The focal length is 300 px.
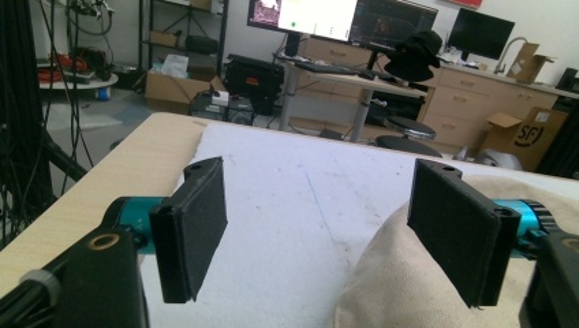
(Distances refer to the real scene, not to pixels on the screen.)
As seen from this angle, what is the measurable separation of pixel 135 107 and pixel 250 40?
124.9 cm

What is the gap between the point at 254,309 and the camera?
0.563ft

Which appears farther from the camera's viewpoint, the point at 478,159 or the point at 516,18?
the point at 516,18

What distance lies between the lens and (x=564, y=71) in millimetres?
3245

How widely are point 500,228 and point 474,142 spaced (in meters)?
3.558

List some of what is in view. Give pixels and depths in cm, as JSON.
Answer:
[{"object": "cap", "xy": [402, 287], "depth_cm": 14.0}]

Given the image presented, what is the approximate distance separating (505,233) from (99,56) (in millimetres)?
3106

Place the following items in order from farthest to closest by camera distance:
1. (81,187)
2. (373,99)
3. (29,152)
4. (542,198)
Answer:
1. (373,99)
2. (29,152)
3. (81,187)
4. (542,198)

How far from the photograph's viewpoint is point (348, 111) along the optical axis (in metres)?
2.105

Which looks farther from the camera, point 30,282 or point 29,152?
point 29,152

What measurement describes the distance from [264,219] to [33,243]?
0.525 ft

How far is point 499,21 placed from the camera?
9.861 ft

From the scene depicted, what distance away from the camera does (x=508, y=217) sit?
66mm

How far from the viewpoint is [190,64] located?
8.688ft

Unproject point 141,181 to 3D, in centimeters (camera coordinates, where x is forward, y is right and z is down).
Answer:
(29.8, -15.0, 1.7)

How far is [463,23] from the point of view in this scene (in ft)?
9.894

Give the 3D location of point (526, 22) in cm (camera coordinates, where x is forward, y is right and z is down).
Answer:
(306.3, 246.5, -147.0)

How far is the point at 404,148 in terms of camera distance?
1.362 m
